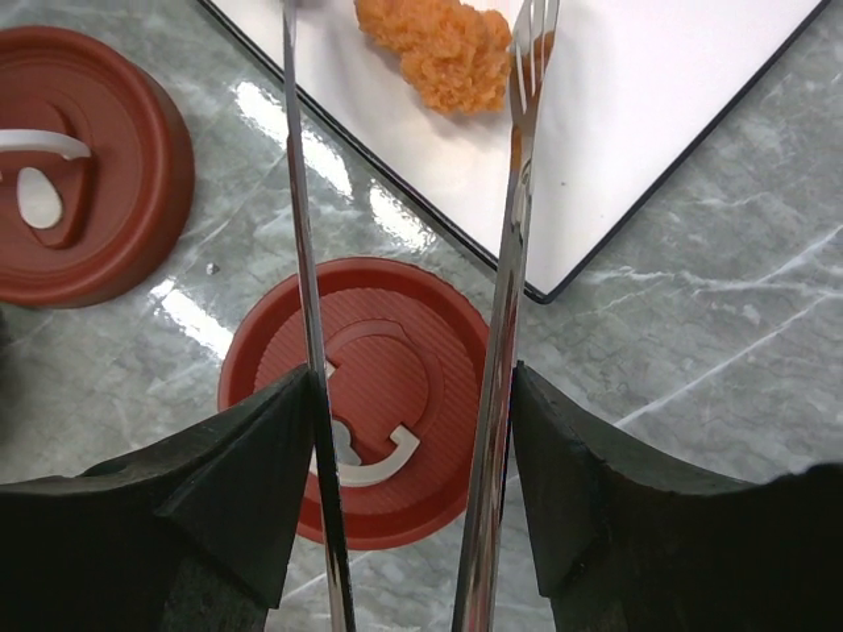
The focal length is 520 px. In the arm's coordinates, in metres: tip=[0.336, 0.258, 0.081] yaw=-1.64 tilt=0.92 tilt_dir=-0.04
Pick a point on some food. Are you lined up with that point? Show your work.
Food: at (452, 46)
Where the gripper would land if lowered vertically: (425, 365)
Gap right in the image ≈ 0.011 m
Gap up in the image ≈ 0.111 m
Image right, in the arm's axes = (cos(yaw), sin(yaw)) = (cos(-1.64), sin(-1.64)) = (-0.069, -0.998)
Image up, in the arm's axes = (-sin(yaw), cos(yaw)) = (0.998, -0.069)
Move = gap right × image right + gap up × image up = 0.011 × (-0.069, -0.998) + 0.111 × (0.998, -0.069) = (0.110, -0.019) m
Target = tip + move = (0.336, 0.258) + (0.110, -0.019) = (0.446, 0.239) m
Length of the move = √(0.110² + (-0.019)²) = 0.112 m
Lined up (within 0.02 m)? 0.112 ≥ 0.02, so no
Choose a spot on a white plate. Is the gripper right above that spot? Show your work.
White plate: at (646, 73)
Where the gripper would land if lowered vertically: (425, 365)
Gap right in the image ≈ 0.088 m
Gap up in the image ≈ 0.116 m
Image right, in the arm's axes = (cos(yaw), sin(yaw)) = (cos(-1.64), sin(-1.64)) = (-0.069, -0.998)
Image up, in the arm's axes = (-sin(yaw), cos(yaw)) = (0.998, -0.069)
Move = gap right × image right + gap up × image up = 0.088 × (-0.069, -0.998) + 0.116 × (0.998, -0.069) = (0.110, -0.096) m
Target = tip + move = (0.336, 0.258) + (0.110, -0.096) = (0.446, 0.162) m
Length of the move = √(0.110² + (-0.096)²) = 0.146 m
Lined up (within 0.02 m)? 0.146 ≥ 0.02, so no
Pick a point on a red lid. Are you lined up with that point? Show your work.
Red lid: at (127, 196)
Where the gripper would land if lowered vertically: (425, 365)
Gap right in the image ≈ -0.122 m
Gap up in the image ≈ 0.069 m
Image right, in the arm's axes = (cos(yaw), sin(yaw)) = (cos(-1.64), sin(-1.64)) = (-0.069, -0.998)
Image up, in the arm's axes = (-sin(yaw), cos(yaw)) = (0.998, -0.069)
Move = gap right × image right + gap up × image up = -0.122 × (-0.069, -0.998) + 0.069 × (0.998, -0.069) = (0.077, 0.117) m
Target = tip + move = (0.336, 0.258) + (0.077, 0.117) = (0.413, 0.375) m
Length of the move = √(0.077² + 0.117²) = 0.140 m
Lined up (within 0.02 m)? 0.140 ≥ 0.02, so no
